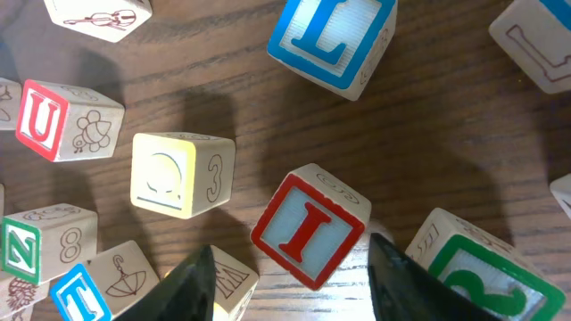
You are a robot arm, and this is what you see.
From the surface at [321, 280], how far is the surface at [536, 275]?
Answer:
57 millimeters.
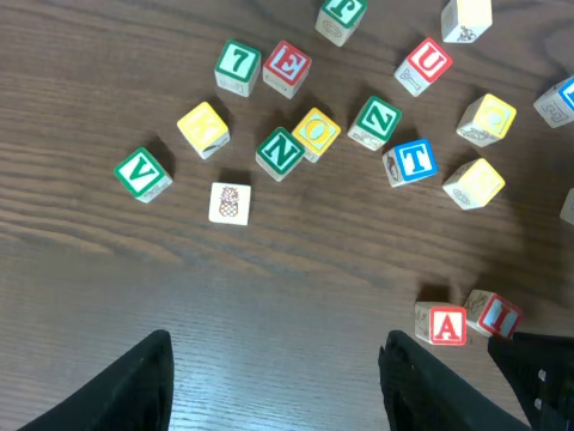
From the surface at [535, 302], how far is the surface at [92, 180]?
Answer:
401 millimeters.
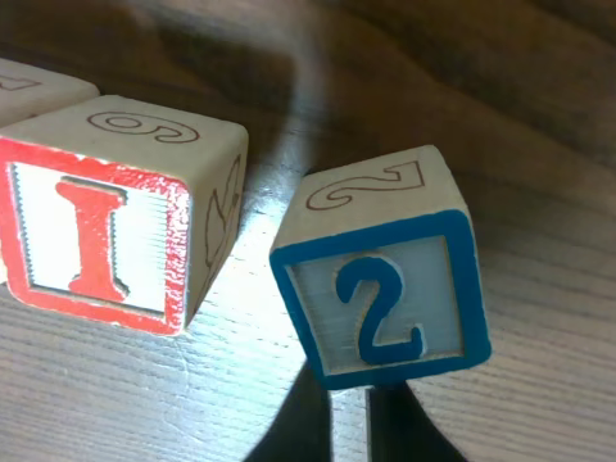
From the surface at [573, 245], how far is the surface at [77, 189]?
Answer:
94 millimeters.
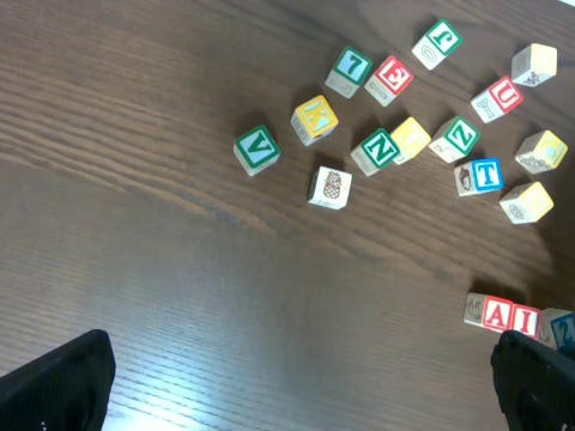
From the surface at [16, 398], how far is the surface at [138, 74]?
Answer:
344 millimeters.
